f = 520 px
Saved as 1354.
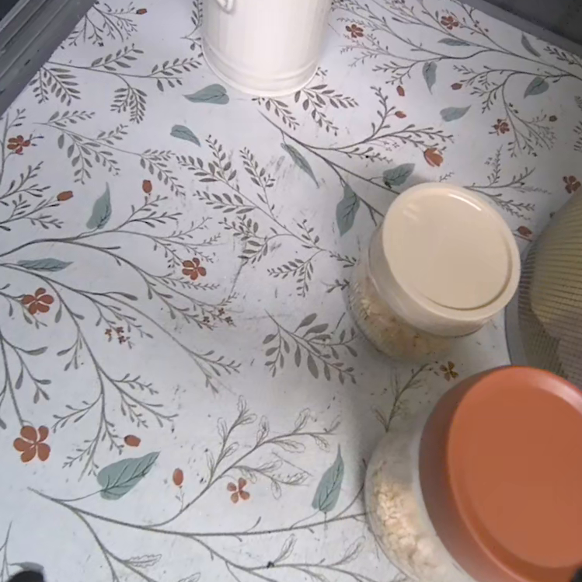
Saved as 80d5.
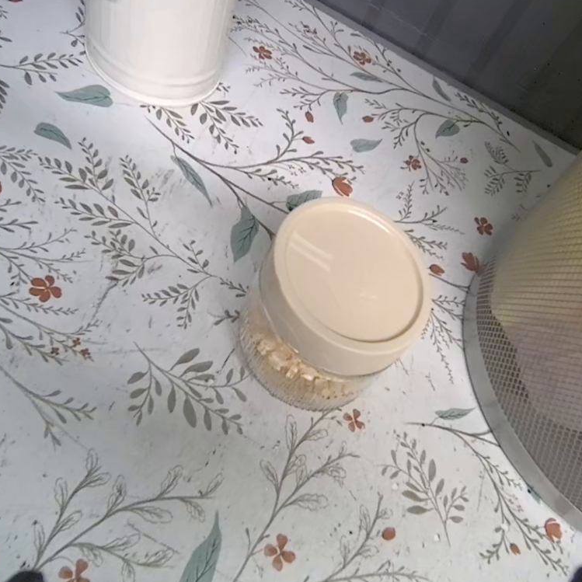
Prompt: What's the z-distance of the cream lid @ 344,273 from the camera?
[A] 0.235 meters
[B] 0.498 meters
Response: A

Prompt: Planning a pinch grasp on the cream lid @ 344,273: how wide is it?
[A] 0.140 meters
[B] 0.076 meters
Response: B

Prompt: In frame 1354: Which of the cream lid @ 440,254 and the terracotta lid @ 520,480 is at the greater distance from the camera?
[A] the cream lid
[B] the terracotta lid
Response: A

